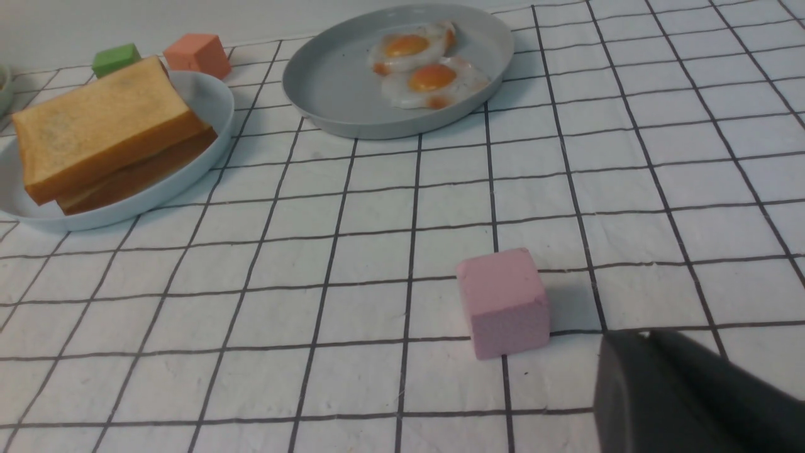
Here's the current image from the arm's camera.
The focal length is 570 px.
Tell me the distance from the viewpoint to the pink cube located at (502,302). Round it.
About 25 cm.
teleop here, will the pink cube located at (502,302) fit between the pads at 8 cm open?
Yes.
